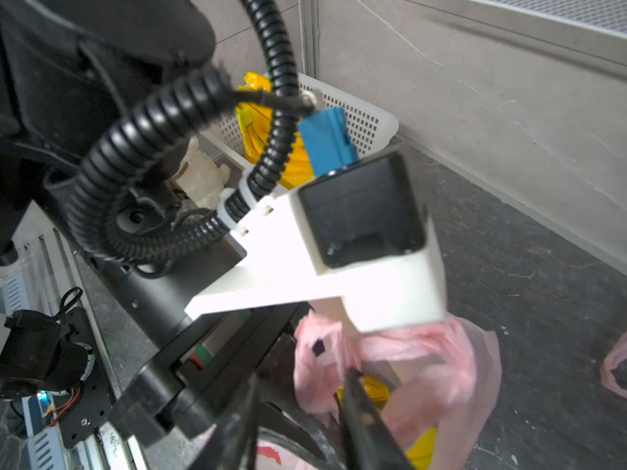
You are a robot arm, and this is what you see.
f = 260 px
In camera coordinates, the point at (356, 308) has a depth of 7.3 cm.
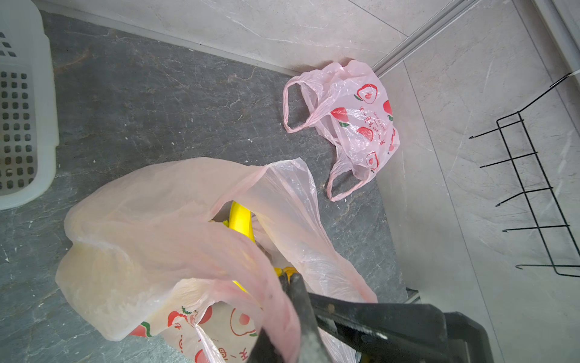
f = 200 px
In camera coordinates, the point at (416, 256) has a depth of 69.1 cm.
